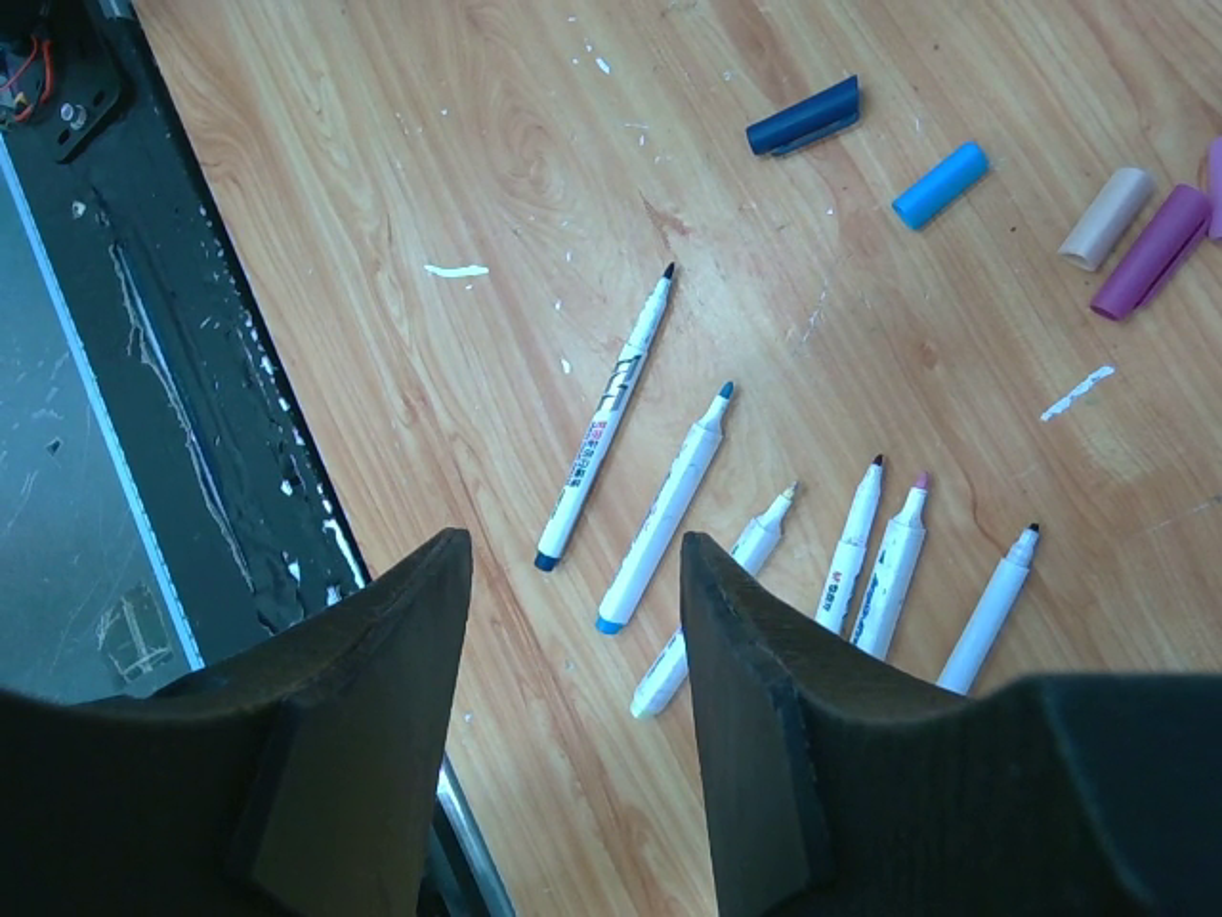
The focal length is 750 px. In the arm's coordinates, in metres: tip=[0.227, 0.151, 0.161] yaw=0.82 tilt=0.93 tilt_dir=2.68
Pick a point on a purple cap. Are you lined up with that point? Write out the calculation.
Purple cap: at (1150, 264)
Where the gripper would land if lowered straight down: (728, 507)
Gap right in the picture ~ 0.135 m
Gap up in the picture ~ 0.078 m
Picture right, in the arm's axes = (cos(yaw), sin(yaw)) = (cos(0.82), sin(0.82)) = (0.682, 0.731)
Picture up, in the arm's axes = (-sin(yaw), cos(yaw)) = (-0.731, 0.682)
Move = gap right * picture right + gap up * picture up = 0.135 * (0.682, 0.731) + 0.078 * (-0.731, 0.682) = (0.035, 0.152) m
Target = tip + move = (0.227, 0.151) + (0.035, 0.152) = (0.262, 0.303) m
Distance to move = sqrt(0.035**2 + 0.152**2) = 0.156 m
Lined up (within 0.02 m)? 0.156 >= 0.02, so no
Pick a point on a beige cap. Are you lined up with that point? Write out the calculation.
Beige cap: at (1108, 218)
Where the gripper would land if lowered straight down: (728, 507)
Gap right in the picture ~ 0.124 m
Gap up in the picture ~ 0.094 m
Picture right, in the arm's axes = (cos(yaw), sin(yaw)) = (cos(0.82), sin(0.82)) = (0.682, 0.731)
Picture up, in the arm's axes = (-sin(yaw), cos(yaw)) = (-0.731, 0.682)
Move = gap right * picture right + gap up * picture up = 0.124 * (0.682, 0.731) + 0.094 * (-0.731, 0.682) = (0.016, 0.155) m
Target = tip + move = (0.227, 0.151) + (0.016, 0.155) = (0.243, 0.306) m
Distance to move = sqrt(0.016**2 + 0.155**2) = 0.156 m
Lined up (within 0.02 m)? 0.156 >= 0.02, so no
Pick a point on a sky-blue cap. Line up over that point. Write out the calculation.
Sky-blue cap: at (942, 184)
Where the gripper would land if lowered straight down: (728, 507)
Gap right in the picture ~ 0.076 m
Gap up in the picture ~ 0.112 m
Picture right, in the arm's axes = (cos(yaw), sin(yaw)) = (cos(0.82), sin(0.82)) = (0.682, 0.731)
Picture up, in the arm's axes = (-sin(yaw), cos(yaw)) = (-0.731, 0.682)
Move = gap right * picture right + gap up * picture up = 0.076 * (0.682, 0.731) + 0.112 * (-0.731, 0.682) = (-0.030, 0.132) m
Target = tip + move = (0.227, 0.151) + (-0.030, 0.132) = (0.197, 0.283) m
Distance to move = sqrt((-0.030)**2 + 0.132**2) = 0.135 m
Lined up to begin with (within 0.02 m)? 0.135 >= 0.02, so no
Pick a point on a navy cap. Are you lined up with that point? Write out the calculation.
Navy cap: at (802, 119)
Where the gripper would land if lowered straight down: (728, 507)
Gap right in the picture ~ 0.031 m
Gap up in the picture ~ 0.141 m
Picture right, in the arm's axes = (cos(yaw), sin(yaw)) = (cos(0.82), sin(0.82)) = (0.682, 0.731)
Picture up, in the arm's axes = (-sin(yaw), cos(yaw)) = (-0.731, 0.682)
Move = gap right * picture right + gap up * picture up = 0.031 * (0.682, 0.731) + 0.141 * (-0.731, 0.682) = (-0.082, 0.119) m
Target = tip + move = (0.227, 0.151) + (-0.082, 0.119) = (0.145, 0.270) m
Distance to move = sqrt((-0.082)**2 + 0.119**2) = 0.145 m
Lined up (within 0.02 m)? 0.145 >= 0.02, so no
